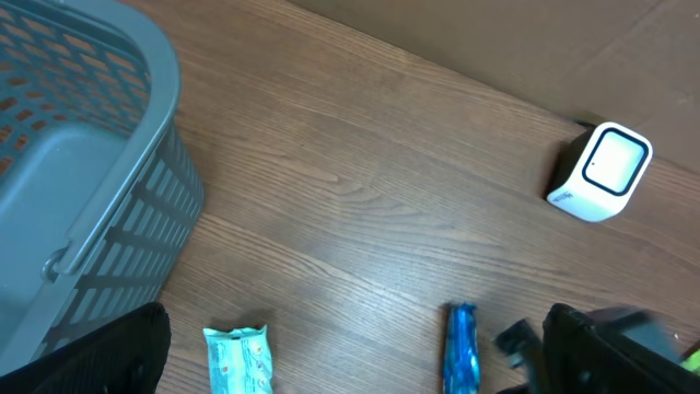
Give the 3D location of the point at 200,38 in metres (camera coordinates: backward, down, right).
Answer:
(-0.555, -0.252, -0.239)

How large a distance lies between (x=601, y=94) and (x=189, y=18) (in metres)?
0.655

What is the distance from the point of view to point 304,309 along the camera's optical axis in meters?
0.464

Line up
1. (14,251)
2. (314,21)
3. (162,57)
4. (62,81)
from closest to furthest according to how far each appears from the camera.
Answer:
(162,57) → (62,81) → (14,251) → (314,21)

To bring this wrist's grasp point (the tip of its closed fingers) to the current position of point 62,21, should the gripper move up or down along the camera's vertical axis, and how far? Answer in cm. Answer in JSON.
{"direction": "up", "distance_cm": 16.8}

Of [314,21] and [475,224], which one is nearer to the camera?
[475,224]

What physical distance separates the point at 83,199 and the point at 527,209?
62.8 cm

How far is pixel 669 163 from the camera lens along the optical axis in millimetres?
607

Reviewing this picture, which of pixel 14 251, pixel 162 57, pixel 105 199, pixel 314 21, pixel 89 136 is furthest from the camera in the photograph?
pixel 314 21

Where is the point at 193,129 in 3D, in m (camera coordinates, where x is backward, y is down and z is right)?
(-0.512, -0.100, -0.231)

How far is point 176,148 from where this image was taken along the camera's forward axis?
30.3 centimetres

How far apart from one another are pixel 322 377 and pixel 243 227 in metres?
0.219

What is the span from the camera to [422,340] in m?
0.472

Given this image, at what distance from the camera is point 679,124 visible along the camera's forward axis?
1.748 ft

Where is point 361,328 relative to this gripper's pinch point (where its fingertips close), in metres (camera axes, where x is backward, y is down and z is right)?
(-0.371, 0.137, 0.013)

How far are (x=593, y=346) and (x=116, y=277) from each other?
325 mm

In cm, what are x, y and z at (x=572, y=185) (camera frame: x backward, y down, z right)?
(-50.4, -1.9, 31.4)

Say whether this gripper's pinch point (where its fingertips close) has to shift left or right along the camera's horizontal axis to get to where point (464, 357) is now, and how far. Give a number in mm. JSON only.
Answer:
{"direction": "right", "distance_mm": 140}

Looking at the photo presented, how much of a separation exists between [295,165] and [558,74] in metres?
0.422

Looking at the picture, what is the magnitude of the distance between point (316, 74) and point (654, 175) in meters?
0.592

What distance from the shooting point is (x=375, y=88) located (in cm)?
57.1

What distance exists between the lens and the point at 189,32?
55.6cm

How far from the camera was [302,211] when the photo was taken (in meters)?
0.499

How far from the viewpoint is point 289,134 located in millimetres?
529

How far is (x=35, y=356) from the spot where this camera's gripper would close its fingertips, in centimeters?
21.3

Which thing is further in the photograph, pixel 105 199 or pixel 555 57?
pixel 555 57

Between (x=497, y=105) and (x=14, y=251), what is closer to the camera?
(x=14, y=251)
